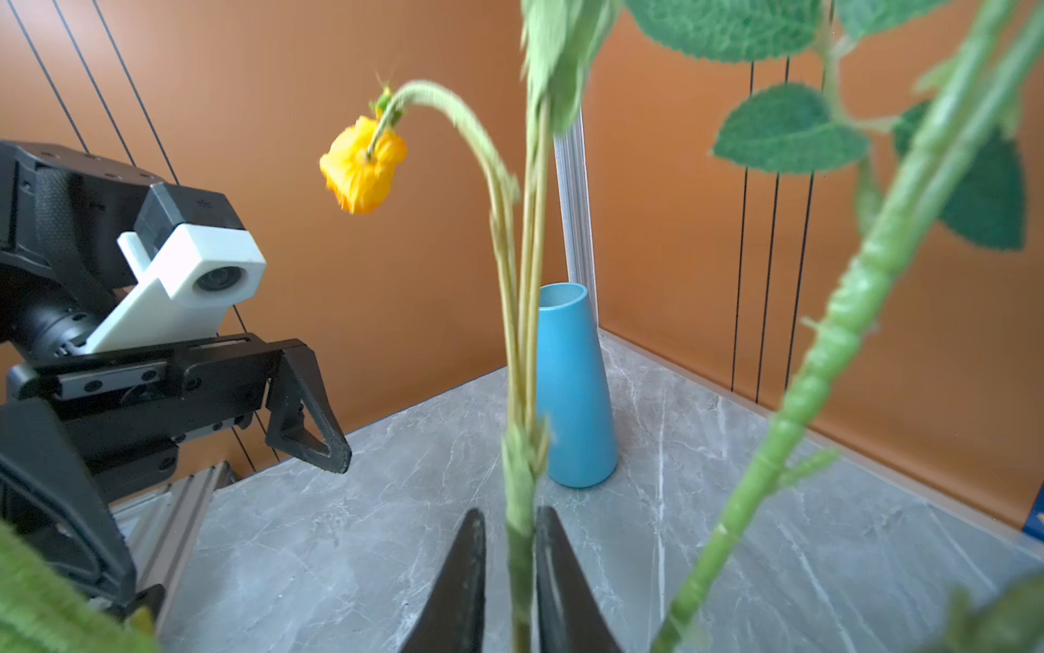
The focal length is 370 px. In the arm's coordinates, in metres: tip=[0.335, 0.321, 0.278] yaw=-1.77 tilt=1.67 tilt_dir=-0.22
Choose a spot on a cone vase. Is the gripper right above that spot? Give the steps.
Cone vase: pixel (574, 396)
Going straight down, the gripper lands at: (505, 524)
Offset right in the picture ≈ 0.052 m
Offset up in the picture ≈ 0.266 m
Picture right, in the arm's axes = (cos(yaw), sin(yaw)) = (cos(-1.77), sin(-1.77)) = (-0.198, -0.980)
Picture up, in the arm's axes = (-sin(yaw), cos(yaw)) = (0.980, -0.198)
Move = offset right * picture right + offset up * picture up = 0.052 * (-0.198, -0.980) + 0.266 * (0.980, -0.198) = (0.250, -0.104) m
New position = tip + move = (0.335, 0.321) + (0.250, -0.104) = (0.585, 0.217) m
Distance to move = sqrt(0.250^2 + (-0.104)^2) = 0.271 m
Lined up (within 0.02 m)? 0.271 >= 0.02, so no
